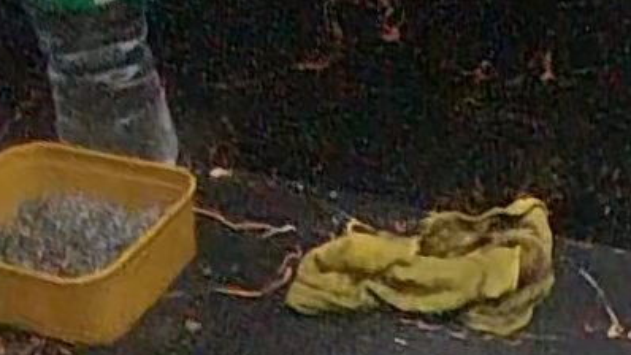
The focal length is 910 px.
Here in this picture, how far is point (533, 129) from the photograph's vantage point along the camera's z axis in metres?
0.692

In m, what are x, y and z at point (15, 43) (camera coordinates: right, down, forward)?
(-0.250, -0.111, 0.766)

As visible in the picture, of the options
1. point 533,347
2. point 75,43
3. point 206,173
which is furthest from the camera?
point 206,173

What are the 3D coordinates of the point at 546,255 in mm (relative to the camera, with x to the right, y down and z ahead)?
(174, 59, 686)

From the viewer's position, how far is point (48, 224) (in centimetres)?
73.1

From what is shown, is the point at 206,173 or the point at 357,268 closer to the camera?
the point at 357,268

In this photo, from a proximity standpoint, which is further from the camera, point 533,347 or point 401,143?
point 401,143

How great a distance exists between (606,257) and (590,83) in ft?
0.520

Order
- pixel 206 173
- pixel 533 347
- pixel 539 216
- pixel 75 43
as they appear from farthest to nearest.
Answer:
pixel 206 173, pixel 75 43, pixel 539 216, pixel 533 347

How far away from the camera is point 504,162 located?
28.38 inches

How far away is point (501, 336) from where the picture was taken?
0.645 metres

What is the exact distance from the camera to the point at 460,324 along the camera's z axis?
0.652 meters

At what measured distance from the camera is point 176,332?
684 mm

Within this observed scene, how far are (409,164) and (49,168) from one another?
30.3 cm

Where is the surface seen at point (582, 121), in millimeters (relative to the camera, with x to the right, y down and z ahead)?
(197, -42, 673)

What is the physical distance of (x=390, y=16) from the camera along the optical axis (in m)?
0.707

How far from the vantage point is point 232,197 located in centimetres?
87.3

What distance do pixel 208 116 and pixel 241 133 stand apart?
0.035 metres

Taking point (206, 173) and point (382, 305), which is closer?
point (382, 305)

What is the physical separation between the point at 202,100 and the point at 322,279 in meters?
0.242

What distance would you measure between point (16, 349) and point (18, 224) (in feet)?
0.337

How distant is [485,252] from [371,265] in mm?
84

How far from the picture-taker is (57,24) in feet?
2.534
